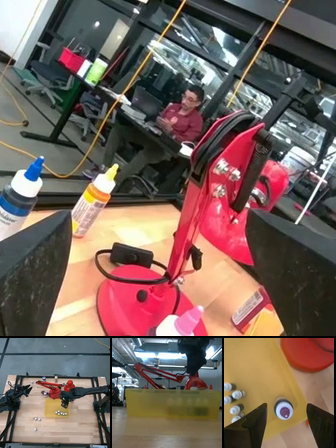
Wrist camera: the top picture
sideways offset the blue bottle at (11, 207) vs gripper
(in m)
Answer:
left 0.122 meters
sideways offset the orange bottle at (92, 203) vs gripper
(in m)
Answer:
left 0.057 meters
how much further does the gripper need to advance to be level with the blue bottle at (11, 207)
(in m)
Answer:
0.167 meters
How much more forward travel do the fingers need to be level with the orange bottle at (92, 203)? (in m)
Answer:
0.281 meters
